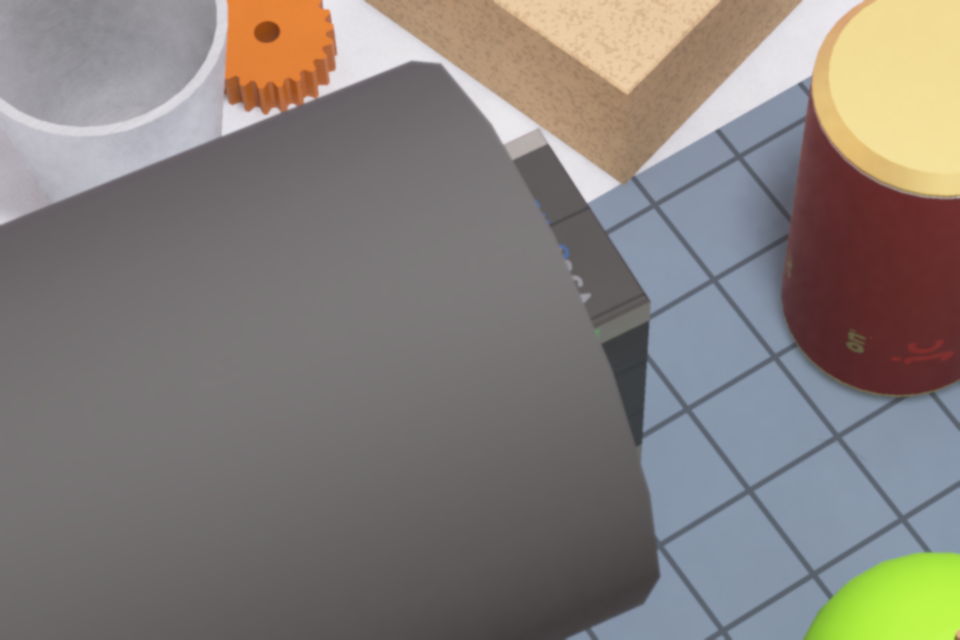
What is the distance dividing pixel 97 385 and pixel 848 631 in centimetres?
36.1

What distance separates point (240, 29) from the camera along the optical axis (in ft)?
2.824

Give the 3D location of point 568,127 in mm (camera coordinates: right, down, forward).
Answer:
(27, -59, 844)

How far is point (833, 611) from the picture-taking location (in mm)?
720

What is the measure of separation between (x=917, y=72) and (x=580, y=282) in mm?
109

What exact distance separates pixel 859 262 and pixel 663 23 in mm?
108

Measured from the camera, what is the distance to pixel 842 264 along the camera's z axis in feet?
2.475

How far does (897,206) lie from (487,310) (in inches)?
13.31

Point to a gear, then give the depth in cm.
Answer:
[277,52], 85.6 cm

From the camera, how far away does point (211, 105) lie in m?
0.790

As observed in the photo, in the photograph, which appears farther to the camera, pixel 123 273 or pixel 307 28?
pixel 307 28

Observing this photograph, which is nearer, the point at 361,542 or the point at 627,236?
the point at 361,542

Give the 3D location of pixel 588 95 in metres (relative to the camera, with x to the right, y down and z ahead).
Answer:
(0.032, -0.067, 0.819)

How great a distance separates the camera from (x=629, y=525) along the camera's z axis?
1.342 feet

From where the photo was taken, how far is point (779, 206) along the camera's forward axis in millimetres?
842

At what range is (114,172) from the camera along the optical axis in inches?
30.91

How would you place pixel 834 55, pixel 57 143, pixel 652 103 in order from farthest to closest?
pixel 652 103 → pixel 57 143 → pixel 834 55

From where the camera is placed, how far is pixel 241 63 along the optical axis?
2.804 ft
